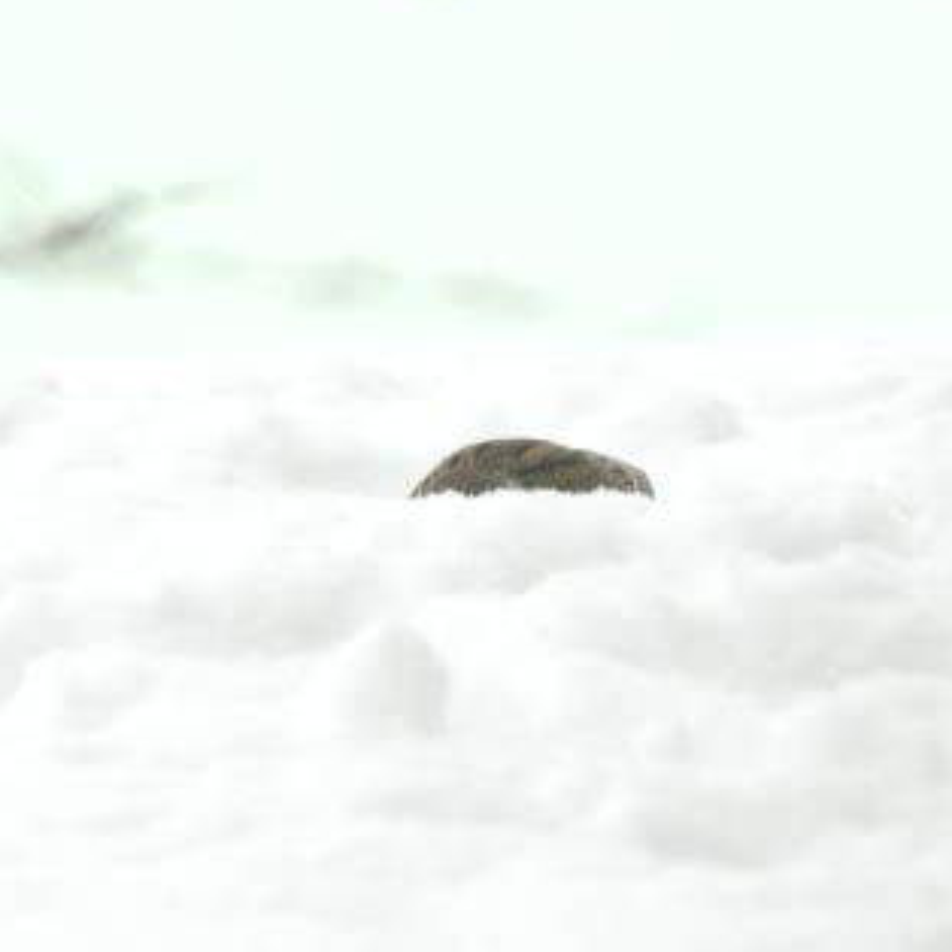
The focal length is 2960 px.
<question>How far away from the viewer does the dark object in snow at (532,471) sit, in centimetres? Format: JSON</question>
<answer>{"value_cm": 95.9}</answer>
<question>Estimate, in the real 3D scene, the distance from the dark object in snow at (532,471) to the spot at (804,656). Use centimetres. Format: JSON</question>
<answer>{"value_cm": 18.0}</answer>
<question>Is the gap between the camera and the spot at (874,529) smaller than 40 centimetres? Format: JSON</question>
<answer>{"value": false}</answer>
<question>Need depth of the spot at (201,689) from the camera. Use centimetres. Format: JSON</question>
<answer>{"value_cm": 79.7}</answer>
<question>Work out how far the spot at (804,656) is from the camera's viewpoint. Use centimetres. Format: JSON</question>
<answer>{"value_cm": 79.2}</answer>
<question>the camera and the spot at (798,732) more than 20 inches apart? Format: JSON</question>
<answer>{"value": true}</answer>
